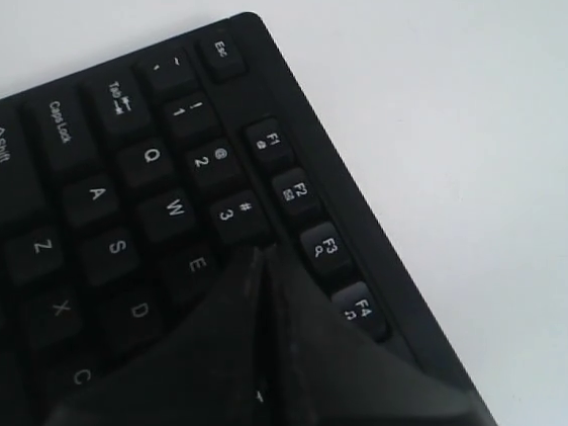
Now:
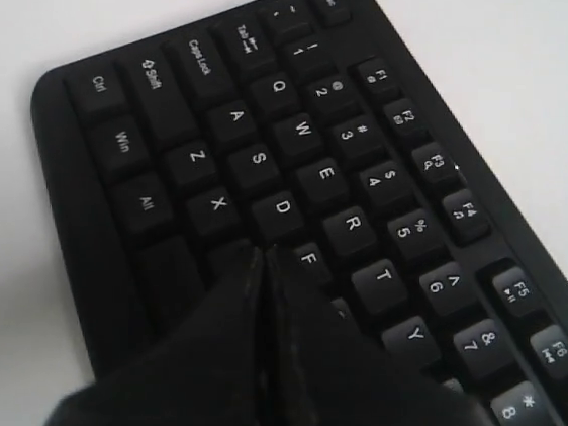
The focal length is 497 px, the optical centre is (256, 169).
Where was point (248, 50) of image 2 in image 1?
[119, 111]
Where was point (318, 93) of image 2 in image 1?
[198, 163]
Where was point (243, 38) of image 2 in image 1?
[114, 98]
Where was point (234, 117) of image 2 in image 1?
[94, 196]
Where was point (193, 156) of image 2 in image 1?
[38, 247]
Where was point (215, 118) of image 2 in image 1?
[70, 197]
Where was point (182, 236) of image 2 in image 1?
[12, 350]
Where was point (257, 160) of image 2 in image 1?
[115, 249]
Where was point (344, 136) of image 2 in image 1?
[222, 216]
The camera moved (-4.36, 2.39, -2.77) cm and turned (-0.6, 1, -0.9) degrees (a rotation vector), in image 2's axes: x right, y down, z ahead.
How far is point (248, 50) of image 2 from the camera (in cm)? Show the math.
Match in image 1: (119, 111)
Lens distortion: small
Corrected for the turn = (119, 111) rotated by (0.6, -1, 0.9) degrees = (110, 103)
Parallax in x = 110 − 248 = -138 px
Pixels from centre = 110 − 256 = -146 px
Depth = (focal length × move right − pixels from centre × move ahead) / parallax = (497 × (-4.36) − (-146) × (-2.77)) / (-138) = (-2166.92 − 404.42) / (-138) = -2571.34 / (-138) = 18.6 cm
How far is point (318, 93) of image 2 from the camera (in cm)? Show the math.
Match in image 1: (198, 163)
Lens distortion: small
Corrected for the turn = (198, 163) rotated by (0.6, -1, 0.9) degrees = (189, 157)
Parallax in x = 189 − 318 = -129 px
Pixels from centre = 189 − 256 = -67 px
Depth = (focal length × move right − pixels from centre × move ahead) / parallax = (497 × (-4.36) − (-67) × (-2.77)) / (-129) = (-2166.92 − 185.59) / (-129) = -2352.51 / (-129) = 18.2 cm
